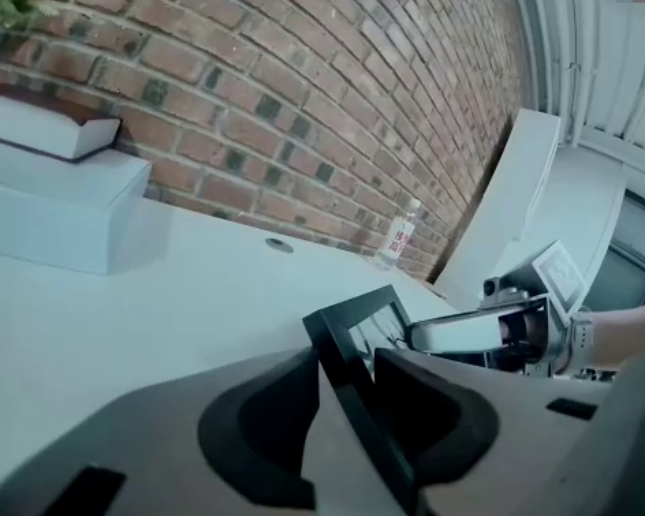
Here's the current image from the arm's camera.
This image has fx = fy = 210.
Input: Find the depth of the spot at column 379, row 227. Answer in inches.
Output: 26 inches.
Input: Between the spot at column 332, row 432 and the spot at column 328, row 395, what's closest to the camera?
Output: The spot at column 332, row 432.
Input: If I drew a straight line from the spot at column 379, row 227 to the spot at column 228, row 335, how long would it be (inches)?
Output: 23 inches.
Input: What distance is the spot at column 228, row 335 from the camera at (inches)?
Output: 7 inches.
Input: Of the spot at column 200, row 94 and the spot at column 268, row 194, which sits deeper in the scene?
Output: The spot at column 268, row 194.
Input: Tell me the distance between the spot at column 200, row 94 and the spot at column 332, row 432. Answer in inches.
Output: 18 inches.
